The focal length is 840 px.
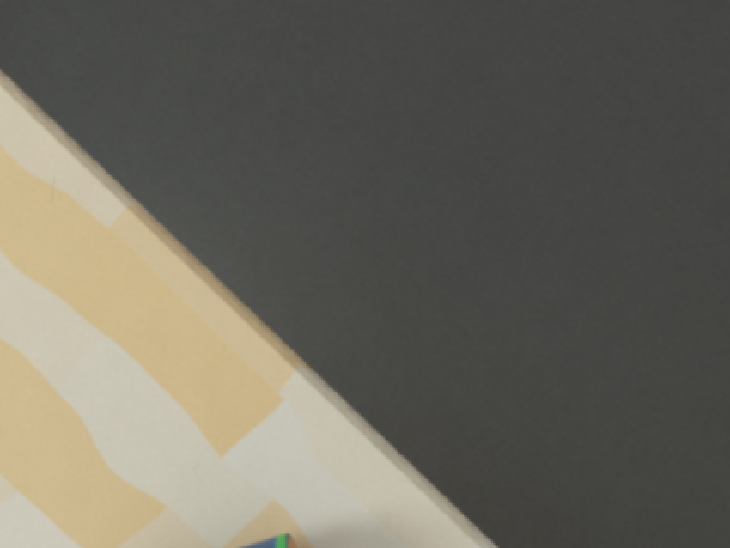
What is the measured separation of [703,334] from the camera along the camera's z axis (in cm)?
105.1

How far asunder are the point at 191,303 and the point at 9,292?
53mm

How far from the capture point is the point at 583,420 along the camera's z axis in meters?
1.041

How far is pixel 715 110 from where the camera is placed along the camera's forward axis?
1.085 meters

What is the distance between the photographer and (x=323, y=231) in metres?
1.076

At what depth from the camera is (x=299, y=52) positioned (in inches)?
43.51

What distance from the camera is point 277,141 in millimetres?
1091

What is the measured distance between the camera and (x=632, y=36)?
1.100 meters

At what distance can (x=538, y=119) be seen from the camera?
3.571 ft

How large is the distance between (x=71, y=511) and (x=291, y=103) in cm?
89.6

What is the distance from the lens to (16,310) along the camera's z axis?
25.6 cm

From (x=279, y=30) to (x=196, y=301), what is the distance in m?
0.917

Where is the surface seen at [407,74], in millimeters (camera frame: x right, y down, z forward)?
(56, -261, 1099)

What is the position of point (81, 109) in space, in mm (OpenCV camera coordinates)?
(-360, -210, 1101)

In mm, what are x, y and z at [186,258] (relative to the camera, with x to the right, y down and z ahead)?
(-54, -5, 258)
